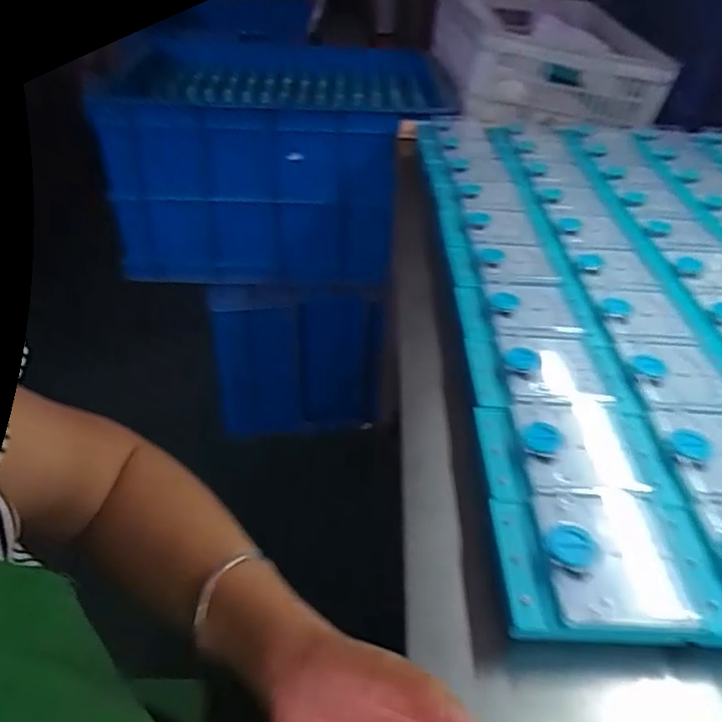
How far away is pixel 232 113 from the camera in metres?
1.124

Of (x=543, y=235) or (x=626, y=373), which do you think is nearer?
(x=626, y=373)

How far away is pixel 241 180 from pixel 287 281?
9.22 inches

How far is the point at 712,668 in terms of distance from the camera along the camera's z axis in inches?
15.15

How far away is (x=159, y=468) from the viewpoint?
40.5 cm

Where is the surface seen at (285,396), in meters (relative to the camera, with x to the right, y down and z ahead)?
(-0.181, 0.085, 1.452)

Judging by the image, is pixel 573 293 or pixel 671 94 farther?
pixel 671 94

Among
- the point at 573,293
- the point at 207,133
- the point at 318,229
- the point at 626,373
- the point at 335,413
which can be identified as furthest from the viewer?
the point at 335,413

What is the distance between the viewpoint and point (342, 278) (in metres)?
1.314

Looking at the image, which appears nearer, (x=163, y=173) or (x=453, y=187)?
(x=453, y=187)

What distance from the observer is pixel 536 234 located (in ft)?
2.502

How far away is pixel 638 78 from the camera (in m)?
1.150

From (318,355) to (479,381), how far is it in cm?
90.2

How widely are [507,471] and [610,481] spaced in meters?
0.072

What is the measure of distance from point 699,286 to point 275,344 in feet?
2.823

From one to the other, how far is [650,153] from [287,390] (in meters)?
0.886

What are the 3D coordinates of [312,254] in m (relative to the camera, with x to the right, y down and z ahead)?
(-0.103, -0.229, 1.298)

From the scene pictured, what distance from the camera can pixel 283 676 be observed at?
12.06 inches

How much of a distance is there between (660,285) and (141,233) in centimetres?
107.5

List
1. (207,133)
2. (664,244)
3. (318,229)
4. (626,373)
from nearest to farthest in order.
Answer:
1. (626,373)
2. (664,244)
3. (207,133)
4. (318,229)

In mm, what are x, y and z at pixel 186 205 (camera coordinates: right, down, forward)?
(-360, -320, 1249)

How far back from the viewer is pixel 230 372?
147.2cm

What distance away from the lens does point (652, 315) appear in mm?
622
